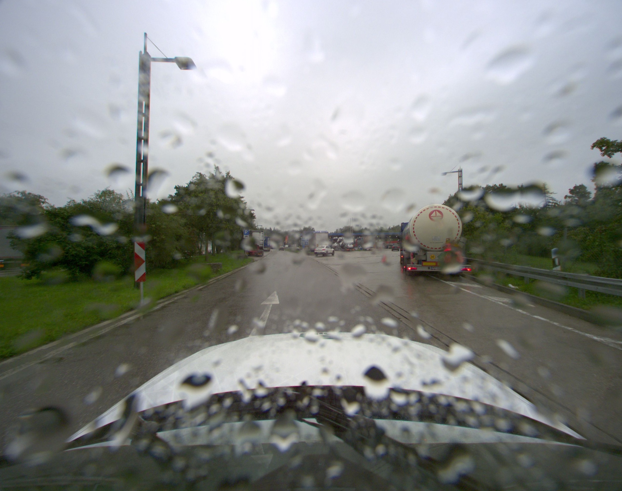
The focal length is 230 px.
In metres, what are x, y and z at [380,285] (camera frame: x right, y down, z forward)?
(2.43, 1.53, 8.72)

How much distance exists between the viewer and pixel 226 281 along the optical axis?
10325mm

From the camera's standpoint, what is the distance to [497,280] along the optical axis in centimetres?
834

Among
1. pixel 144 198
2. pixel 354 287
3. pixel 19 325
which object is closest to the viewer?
pixel 19 325

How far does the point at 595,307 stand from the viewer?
480 centimetres

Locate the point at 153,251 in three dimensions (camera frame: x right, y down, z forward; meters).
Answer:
(-4.16, 0.18, 6.00)

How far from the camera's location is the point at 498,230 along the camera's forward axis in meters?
32.0

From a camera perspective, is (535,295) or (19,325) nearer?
(19,325)

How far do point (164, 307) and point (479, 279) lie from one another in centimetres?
1074

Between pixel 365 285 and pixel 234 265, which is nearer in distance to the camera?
pixel 365 285

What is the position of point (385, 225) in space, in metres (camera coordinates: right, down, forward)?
(3.22, -0.82, 10.64)

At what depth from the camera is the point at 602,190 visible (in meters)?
9.88

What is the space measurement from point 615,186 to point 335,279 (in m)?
11.1

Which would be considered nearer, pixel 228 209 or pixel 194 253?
pixel 194 253

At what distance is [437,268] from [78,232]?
50.8 ft

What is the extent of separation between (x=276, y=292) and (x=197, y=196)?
50.6ft

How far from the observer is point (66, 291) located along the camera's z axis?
7.72m

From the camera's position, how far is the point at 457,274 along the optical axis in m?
9.39

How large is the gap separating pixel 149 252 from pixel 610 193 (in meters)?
17.0

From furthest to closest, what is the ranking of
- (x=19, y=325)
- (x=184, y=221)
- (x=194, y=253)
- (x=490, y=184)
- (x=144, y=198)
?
(x=490, y=184) → (x=194, y=253) → (x=184, y=221) → (x=144, y=198) → (x=19, y=325)

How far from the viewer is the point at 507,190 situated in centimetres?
4256

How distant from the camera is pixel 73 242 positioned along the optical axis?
9675 mm

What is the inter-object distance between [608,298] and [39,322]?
1189 cm
